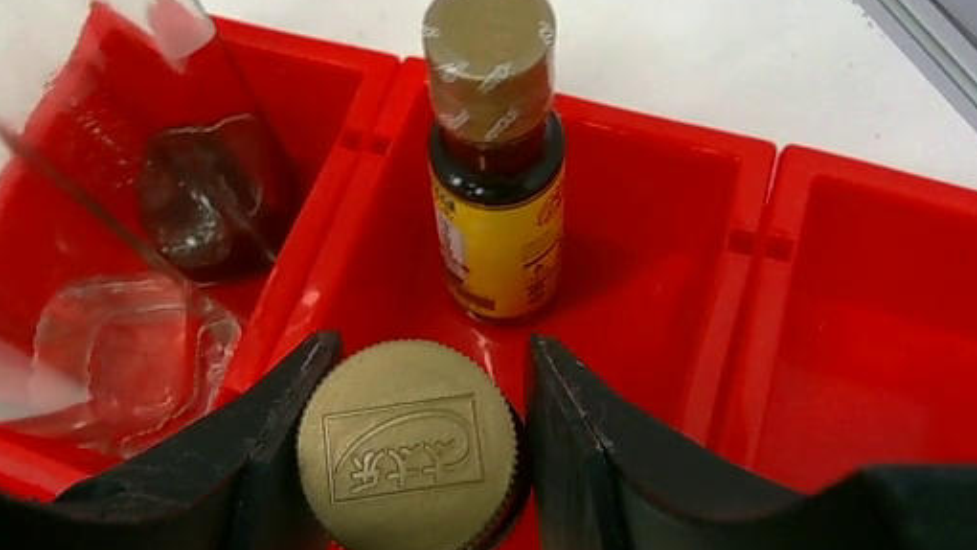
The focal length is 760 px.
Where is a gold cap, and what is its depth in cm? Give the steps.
Position in the image: (407, 432)
Endpoints: (299, 455), (516, 455)
Apparent size = 516 − 299 = 217 px
Real size ≈ 2.5 cm
Depth = focal length × real size / apparent size = 760 × 2.5 / 217 = 8.8 cm
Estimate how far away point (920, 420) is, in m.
0.253
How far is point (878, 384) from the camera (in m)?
0.259
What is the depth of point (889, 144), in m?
0.295
